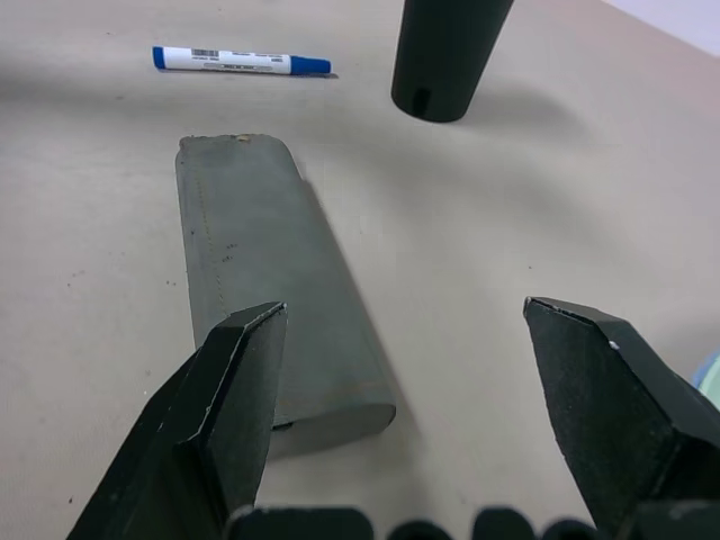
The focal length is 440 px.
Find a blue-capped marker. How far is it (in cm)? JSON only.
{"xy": [243, 60], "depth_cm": 31.7}
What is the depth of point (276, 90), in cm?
31.4
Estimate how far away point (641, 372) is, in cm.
6.6
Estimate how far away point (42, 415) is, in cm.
14.2
